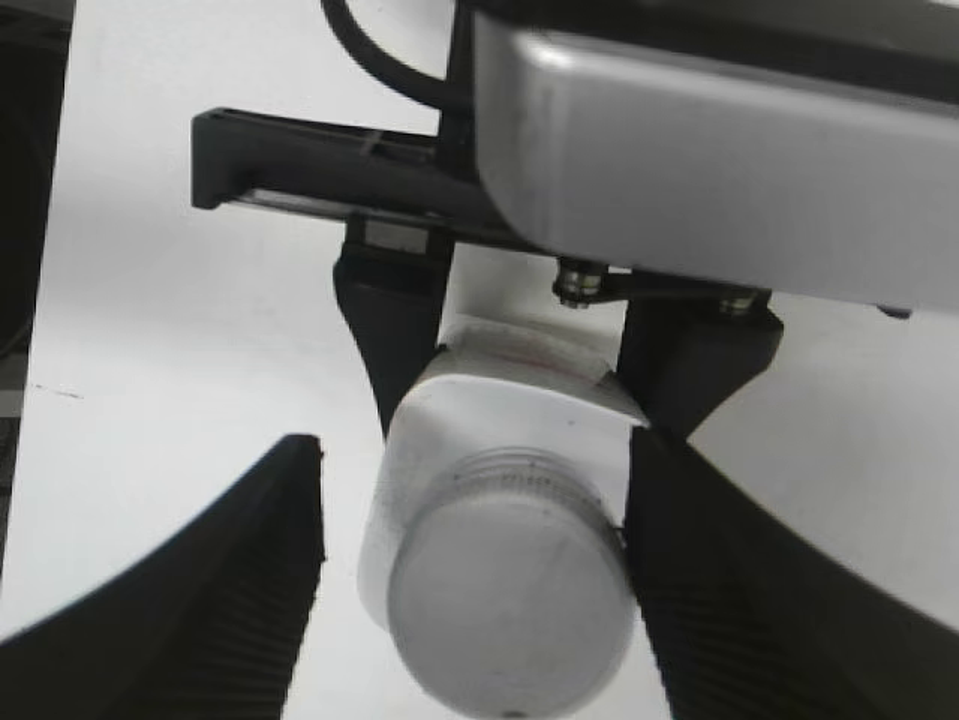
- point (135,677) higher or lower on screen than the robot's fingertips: Lower.
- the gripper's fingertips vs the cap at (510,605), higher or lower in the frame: Higher.
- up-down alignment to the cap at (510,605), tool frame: Down 1.0 cm.
